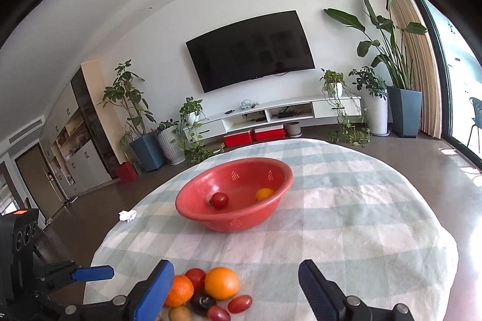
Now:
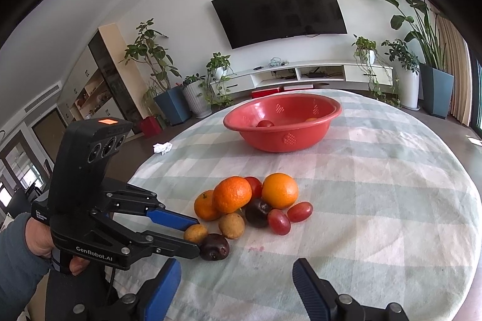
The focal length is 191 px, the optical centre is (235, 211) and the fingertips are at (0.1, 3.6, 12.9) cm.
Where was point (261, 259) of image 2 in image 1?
out of view
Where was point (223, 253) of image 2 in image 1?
out of view
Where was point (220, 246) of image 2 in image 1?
out of view
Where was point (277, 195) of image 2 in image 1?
[218, 289]
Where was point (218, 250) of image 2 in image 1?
out of view
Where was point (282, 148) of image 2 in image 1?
[231, 229]
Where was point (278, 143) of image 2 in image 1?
[227, 226]
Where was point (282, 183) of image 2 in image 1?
[223, 278]
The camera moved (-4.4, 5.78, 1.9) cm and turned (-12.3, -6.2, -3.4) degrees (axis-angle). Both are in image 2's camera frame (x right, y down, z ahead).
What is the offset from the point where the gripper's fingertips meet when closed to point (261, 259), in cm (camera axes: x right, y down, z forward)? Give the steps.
Same point in image 1: out of view, so can't triangulate
Depth by eye ≈ 17.3 cm
Right of the camera = (x − centre x) × depth ÷ focal length = (261 − 235) × 17.3 ÷ 191 = 2.4 cm
Down from the camera = (y − centre y) × depth ÷ focal length = (259 − 211) × 17.3 ÷ 191 = 4.3 cm
From the fingertips = (right, down, depth) − fingertips = (2.4, 4.3, 17.3) − (0.1, 3.6, 12.9) = (2.3, 0.7, 4.4) cm
Would closing now pinch that exact spot? no
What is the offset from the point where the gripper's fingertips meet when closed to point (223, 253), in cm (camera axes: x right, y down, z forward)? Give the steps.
Same point in image 1: out of view, so can't triangulate
Depth by eye ≈ 17.6 cm
Right of the camera = (x − centre x) × depth ÷ focal length = (223 − 235) × 17.6 ÷ 191 = -1.1 cm
Down from the camera = (y − centre y) × depth ÷ focal length = (253 − 211) × 17.6 ÷ 191 = 3.9 cm
From the fingertips = (right, down, depth) − fingertips = (-1.1, 3.9, 17.6) − (0.1, 3.6, 12.9) = (-1.2, 0.3, 4.7) cm
Would closing now pinch that exact spot? no
